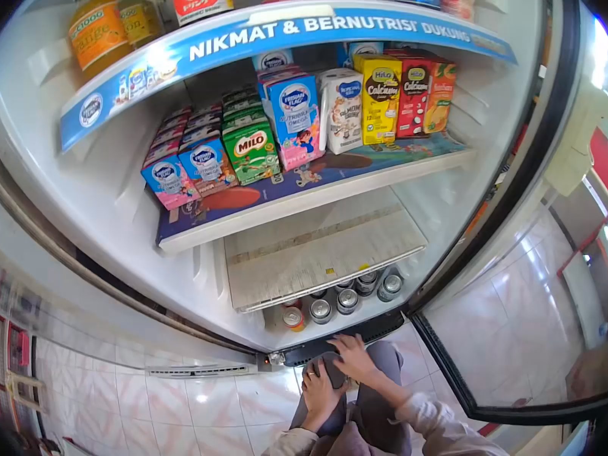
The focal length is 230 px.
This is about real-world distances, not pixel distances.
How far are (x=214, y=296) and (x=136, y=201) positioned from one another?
0.240 m

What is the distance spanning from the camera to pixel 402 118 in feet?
0.921

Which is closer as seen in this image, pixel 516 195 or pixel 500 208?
pixel 516 195

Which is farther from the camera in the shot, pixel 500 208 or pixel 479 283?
pixel 479 283

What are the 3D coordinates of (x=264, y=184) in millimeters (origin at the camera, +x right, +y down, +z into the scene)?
(-47, -53, 276)

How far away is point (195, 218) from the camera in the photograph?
0.255 meters

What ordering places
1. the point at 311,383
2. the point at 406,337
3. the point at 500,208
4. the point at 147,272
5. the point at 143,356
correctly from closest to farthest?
the point at 147,272 → the point at 500,208 → the point at 311,383 → the point at 406,337 → the point at 143,356

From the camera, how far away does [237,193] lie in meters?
0.269

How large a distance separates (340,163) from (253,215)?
0.410ft

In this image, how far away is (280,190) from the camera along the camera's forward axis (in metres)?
0.266

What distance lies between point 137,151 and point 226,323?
347 mm

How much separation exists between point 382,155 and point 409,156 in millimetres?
38

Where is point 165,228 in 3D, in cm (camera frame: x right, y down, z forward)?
(-17.2, 0.1, 25.5)

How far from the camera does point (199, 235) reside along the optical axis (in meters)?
0.235

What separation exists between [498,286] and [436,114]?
1.356m

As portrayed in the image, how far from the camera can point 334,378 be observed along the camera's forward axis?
482mm

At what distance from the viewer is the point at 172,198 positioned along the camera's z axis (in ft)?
0.866

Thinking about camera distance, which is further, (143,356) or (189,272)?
(143,356)

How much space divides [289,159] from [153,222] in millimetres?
189

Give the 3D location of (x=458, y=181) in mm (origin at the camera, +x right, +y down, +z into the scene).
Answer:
(278, -83, 349)

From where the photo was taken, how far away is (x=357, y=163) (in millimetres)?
278

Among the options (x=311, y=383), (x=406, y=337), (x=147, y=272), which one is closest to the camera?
(x=147, y=272)

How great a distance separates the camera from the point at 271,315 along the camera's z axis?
77.0cm
